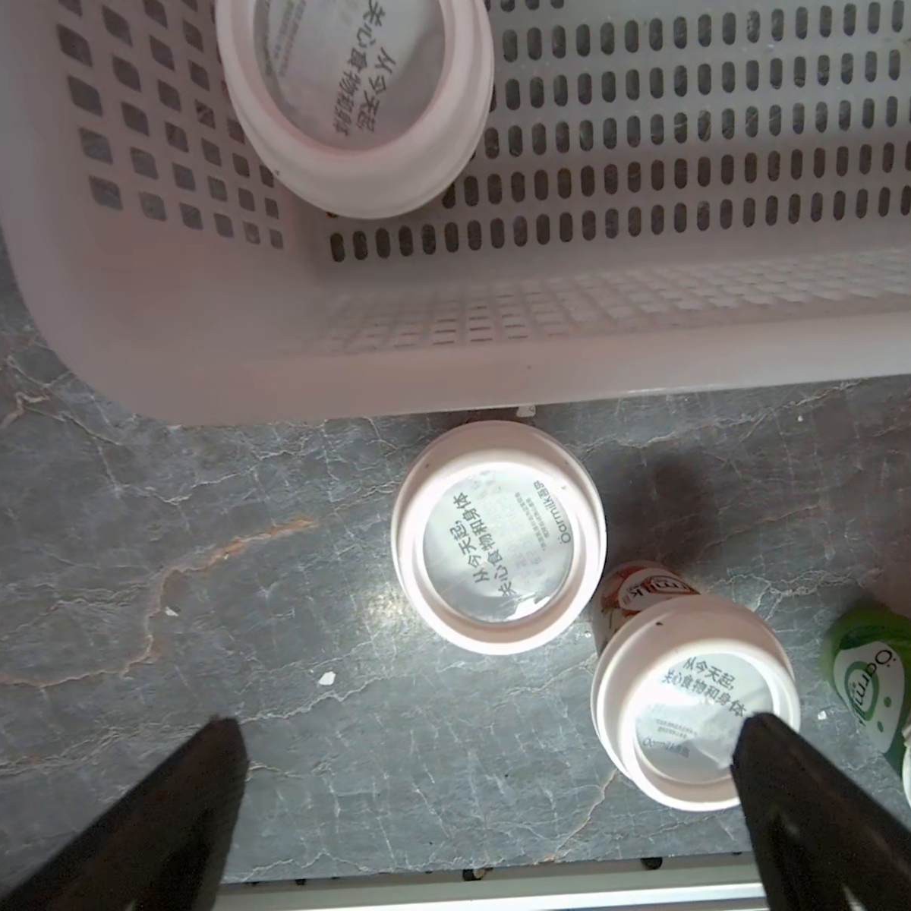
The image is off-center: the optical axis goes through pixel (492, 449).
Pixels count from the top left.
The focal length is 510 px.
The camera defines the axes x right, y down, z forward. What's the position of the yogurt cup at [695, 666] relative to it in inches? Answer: 2.9, 2.8, 7.2
